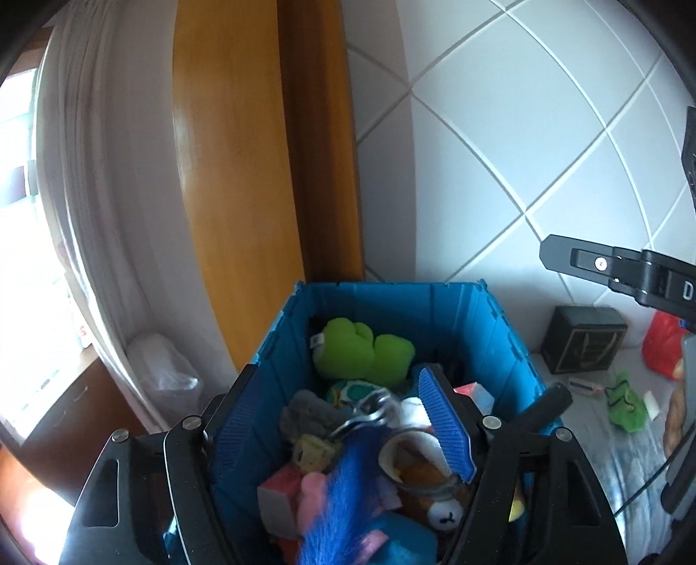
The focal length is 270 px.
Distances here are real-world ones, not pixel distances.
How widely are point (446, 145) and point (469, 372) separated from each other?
1.698 ft

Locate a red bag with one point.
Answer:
[661, 348]

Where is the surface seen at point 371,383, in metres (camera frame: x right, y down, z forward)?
(0.058, 0.177, 0.528)

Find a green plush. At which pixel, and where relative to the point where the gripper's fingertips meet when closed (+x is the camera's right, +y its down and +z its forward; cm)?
(361, 348), offset (3.7, 6.8, 40.5)

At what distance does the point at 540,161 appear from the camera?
47.3 cm

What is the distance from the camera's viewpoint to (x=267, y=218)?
53.9 cm

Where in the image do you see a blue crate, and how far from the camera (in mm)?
[392,304], 571 mm

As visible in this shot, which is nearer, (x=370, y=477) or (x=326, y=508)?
(x=326, y=508)

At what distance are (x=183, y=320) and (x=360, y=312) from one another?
855mm

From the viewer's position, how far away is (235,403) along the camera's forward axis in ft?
0.271

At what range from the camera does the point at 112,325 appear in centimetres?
72.9

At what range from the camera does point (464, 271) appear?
2.173ft

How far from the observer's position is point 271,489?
26.8cm

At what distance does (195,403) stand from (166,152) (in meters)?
0.967

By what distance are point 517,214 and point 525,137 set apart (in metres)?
0.206

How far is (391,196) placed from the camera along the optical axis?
24.07 inches

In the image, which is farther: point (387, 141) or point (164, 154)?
point (164, 154)

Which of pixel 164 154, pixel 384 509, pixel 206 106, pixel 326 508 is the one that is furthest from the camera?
pixel 164 154

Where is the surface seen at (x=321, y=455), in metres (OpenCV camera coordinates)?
(-0.030, 0.216, 0.321)

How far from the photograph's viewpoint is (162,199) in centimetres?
76.8
